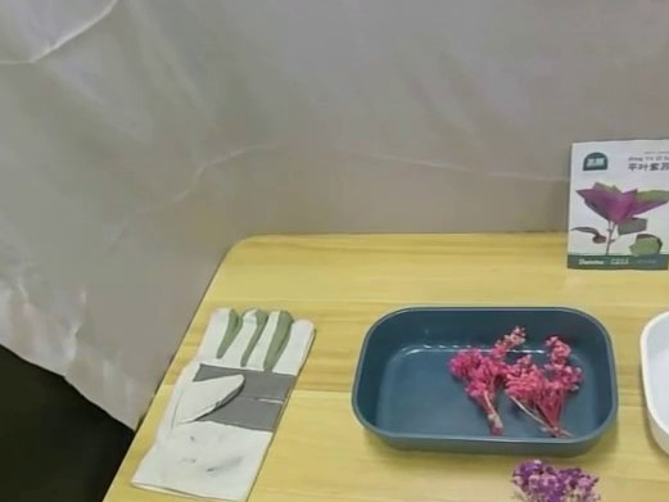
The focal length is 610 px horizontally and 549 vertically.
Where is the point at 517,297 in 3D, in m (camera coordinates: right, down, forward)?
(0.216, 0.060, 0.697)

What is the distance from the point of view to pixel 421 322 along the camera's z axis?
27.50 inches

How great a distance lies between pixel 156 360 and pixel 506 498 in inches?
17.14

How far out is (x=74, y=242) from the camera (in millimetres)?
628

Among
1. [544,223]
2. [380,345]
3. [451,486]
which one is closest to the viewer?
[451,486]

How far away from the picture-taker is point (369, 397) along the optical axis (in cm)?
64.7

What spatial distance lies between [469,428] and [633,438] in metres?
0.157

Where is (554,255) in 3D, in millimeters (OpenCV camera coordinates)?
(280, 5, 755)

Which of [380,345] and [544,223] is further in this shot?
[544,223]

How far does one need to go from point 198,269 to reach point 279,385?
224 mm

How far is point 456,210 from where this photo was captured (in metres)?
0.798

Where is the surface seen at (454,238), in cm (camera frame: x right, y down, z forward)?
(16.3, -1.8, 81.8)

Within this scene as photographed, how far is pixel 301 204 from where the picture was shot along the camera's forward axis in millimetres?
861

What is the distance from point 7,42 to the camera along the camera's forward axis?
54.3 centimetres

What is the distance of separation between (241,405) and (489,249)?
1.235 feet

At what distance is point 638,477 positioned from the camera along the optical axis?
520mm

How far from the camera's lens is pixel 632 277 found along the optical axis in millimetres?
693

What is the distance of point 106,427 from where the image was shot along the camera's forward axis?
0.653 metres

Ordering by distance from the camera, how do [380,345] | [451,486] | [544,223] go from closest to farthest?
1. [451,486]
2. [380,345]
3. [544,223]

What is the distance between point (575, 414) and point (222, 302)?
46.3 centimetres

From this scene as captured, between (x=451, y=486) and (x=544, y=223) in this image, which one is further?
(x=544, y=223)

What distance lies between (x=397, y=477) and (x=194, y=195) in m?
0.441
